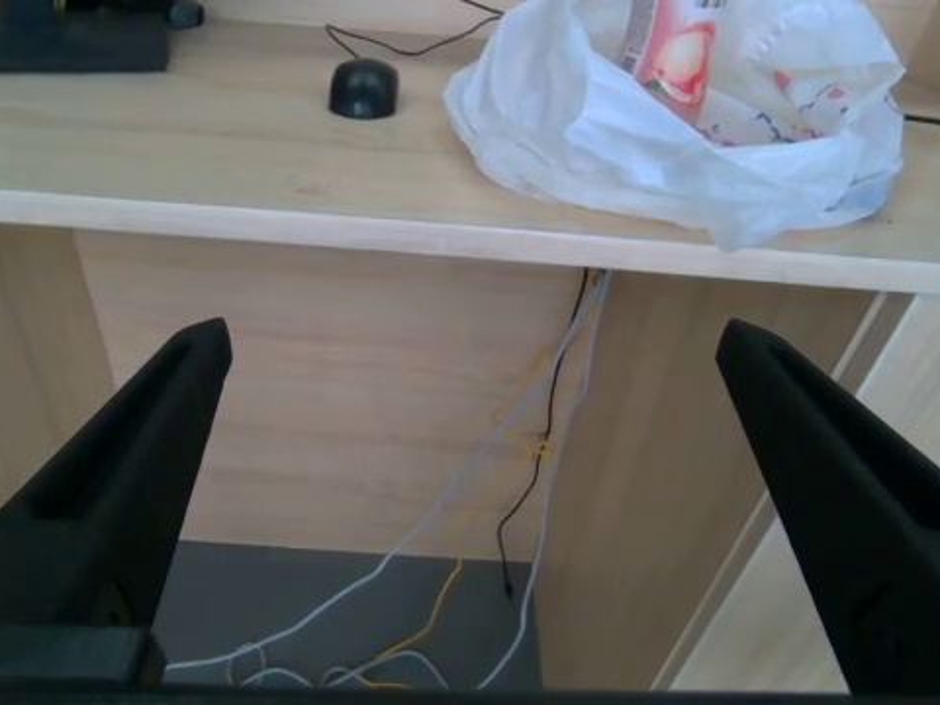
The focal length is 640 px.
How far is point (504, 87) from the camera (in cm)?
36.5
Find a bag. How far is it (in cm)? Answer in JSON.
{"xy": [788, 159], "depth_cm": 30.2}
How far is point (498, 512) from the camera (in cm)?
113.0
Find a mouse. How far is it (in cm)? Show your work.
Location: (365, 77)
Edge pixels: (331, 89), (398, 89)
Size in pixels = 398 - 331 = 67 px
Actual size ~ 4.9 cm
Depth = focal length * actual size / size in pixels = 640 * 4.9 / 67 = 46.8 cm
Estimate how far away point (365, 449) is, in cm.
105.9
